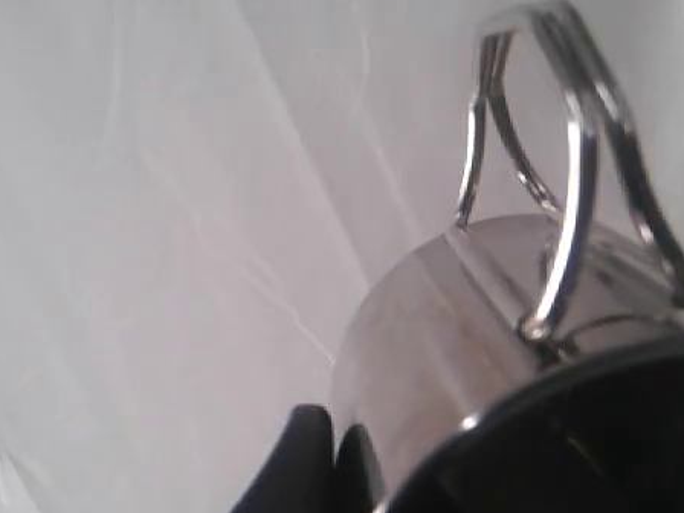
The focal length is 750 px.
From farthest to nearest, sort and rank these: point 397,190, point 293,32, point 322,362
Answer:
point 322,362 > point 397,190 > point 293,32

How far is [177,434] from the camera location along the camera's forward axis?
20.11 inches

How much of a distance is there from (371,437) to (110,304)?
0.398 meters

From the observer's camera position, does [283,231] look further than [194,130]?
Yes

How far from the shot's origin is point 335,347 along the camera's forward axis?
0.501 meters

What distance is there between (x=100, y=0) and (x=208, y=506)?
0.342 metres

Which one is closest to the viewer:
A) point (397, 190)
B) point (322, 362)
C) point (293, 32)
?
point (293, 32)

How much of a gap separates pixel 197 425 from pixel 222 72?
23.7 cm

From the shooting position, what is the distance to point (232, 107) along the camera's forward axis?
1.420 ft

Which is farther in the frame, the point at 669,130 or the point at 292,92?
the point at 669,130

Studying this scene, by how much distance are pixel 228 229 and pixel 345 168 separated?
8.1cm

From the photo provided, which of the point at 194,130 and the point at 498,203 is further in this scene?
the point at 498,203

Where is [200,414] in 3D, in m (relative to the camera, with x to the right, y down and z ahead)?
(-0.096, 0.107, 0.508)

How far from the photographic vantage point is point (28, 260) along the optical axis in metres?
0.452

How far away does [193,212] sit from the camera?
1.488 ft

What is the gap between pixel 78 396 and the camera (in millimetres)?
491

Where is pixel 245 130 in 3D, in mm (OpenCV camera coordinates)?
(-57, -74, 439)

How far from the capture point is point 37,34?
0.406 m

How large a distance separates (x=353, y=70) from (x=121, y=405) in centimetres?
26.4

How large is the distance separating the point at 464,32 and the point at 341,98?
0.262 ft

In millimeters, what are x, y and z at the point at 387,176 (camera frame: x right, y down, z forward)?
(28, -49, 461)

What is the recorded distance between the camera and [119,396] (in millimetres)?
495

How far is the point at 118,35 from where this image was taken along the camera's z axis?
411 millimetres
